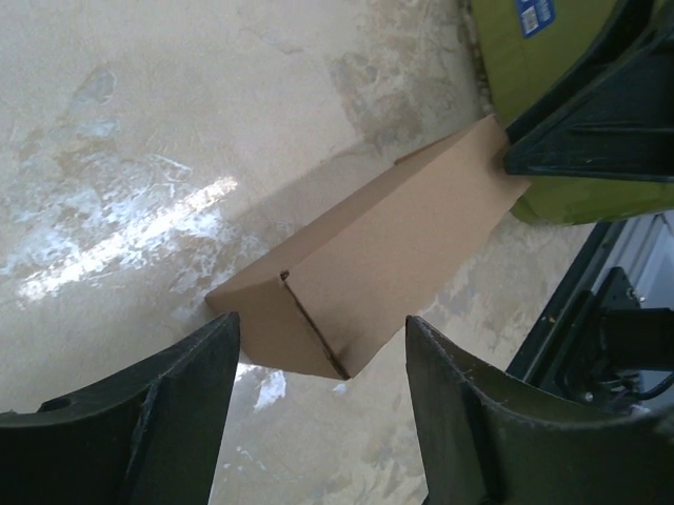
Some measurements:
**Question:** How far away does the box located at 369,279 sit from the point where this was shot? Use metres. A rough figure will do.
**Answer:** The distance from the camera to the box located at 369,279 is 0.17 metres.

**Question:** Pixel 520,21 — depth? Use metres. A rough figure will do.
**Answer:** The depth of pixel 520,21 is 0.34 metres.

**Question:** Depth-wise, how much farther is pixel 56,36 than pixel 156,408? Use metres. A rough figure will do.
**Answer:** The distance from the camera to pixel 56,36 minus the distance to pixel 156,408 comes out to 0.12 metres.

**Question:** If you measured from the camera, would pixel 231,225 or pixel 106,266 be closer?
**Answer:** Measured from the camera, the closer of pixel 231,225 and pixel 106,266 is pixel 106,266.

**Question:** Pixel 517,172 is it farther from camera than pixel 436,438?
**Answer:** Yes.

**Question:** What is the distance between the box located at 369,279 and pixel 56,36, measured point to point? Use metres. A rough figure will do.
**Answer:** distance from the box located at 369,279 to pixel 56,36 is roughly 0.20 metres

